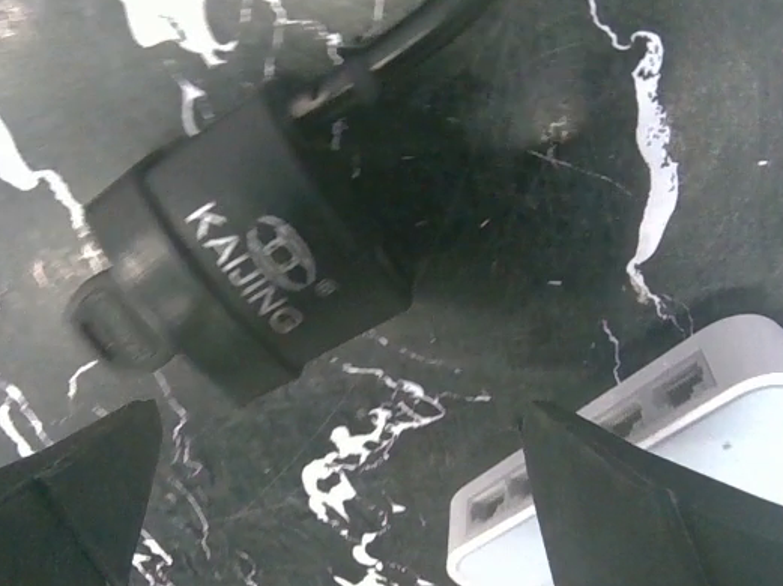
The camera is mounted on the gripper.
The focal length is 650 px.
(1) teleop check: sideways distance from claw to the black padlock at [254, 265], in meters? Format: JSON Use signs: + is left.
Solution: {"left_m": 0.017}
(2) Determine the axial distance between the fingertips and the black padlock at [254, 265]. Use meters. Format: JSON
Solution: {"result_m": 0.012}
